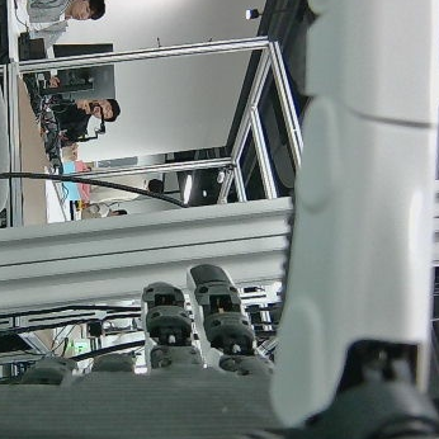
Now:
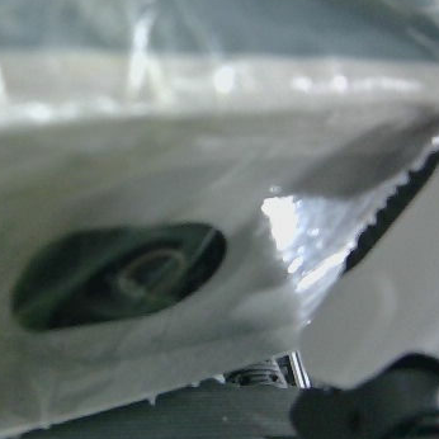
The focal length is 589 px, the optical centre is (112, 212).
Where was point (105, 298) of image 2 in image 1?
out of view
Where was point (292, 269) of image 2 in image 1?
out of view
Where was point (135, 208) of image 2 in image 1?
out of view
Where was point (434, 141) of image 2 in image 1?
out of view
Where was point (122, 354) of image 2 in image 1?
out of view
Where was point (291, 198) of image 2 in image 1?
out of view
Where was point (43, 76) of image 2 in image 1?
out of view
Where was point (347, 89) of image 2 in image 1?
out of view
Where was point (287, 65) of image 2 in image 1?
out of view
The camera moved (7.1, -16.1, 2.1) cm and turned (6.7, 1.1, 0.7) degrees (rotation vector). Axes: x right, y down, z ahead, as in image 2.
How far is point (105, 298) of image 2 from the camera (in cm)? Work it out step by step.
Same point in image 1: out of view, so can't triangulate
Estimated depth ≈ 12.5 cm
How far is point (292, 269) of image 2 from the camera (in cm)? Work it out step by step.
Same point in image 1: out of view, so can't triangulate
Estimated depth ≈ 13.7 cm
